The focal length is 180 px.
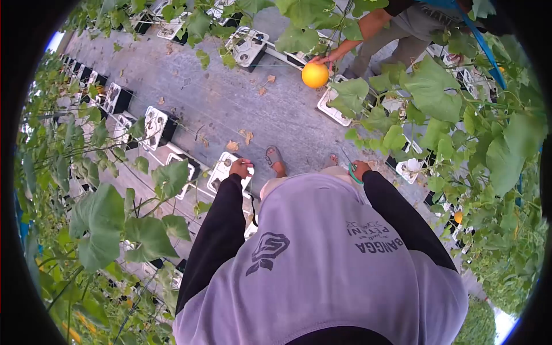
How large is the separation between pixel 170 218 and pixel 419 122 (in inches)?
40.40

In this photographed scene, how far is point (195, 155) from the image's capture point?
1359mm

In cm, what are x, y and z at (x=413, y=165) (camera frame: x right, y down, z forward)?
(109.3, -11.8, 121.9)

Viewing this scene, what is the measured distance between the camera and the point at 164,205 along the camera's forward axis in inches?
58.30

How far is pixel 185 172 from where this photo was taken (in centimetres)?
65.1

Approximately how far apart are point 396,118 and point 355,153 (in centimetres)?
82.7

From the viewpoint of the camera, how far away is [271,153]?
132.9 centimetres

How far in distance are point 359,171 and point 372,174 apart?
12.8cm

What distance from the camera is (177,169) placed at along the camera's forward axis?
62.4cm

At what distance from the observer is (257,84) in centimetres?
123.8

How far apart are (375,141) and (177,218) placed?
3.559ft

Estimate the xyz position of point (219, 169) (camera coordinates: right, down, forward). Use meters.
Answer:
(-0.453, -0.069, 1.160)

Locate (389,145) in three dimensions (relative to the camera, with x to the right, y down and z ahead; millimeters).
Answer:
(404, -132, 591)

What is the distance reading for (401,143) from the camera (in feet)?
1.899

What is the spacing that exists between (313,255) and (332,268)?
0.033 m

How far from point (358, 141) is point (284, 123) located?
595 millimetres

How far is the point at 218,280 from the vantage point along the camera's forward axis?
0.664 ft

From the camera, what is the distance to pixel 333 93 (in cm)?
99.9
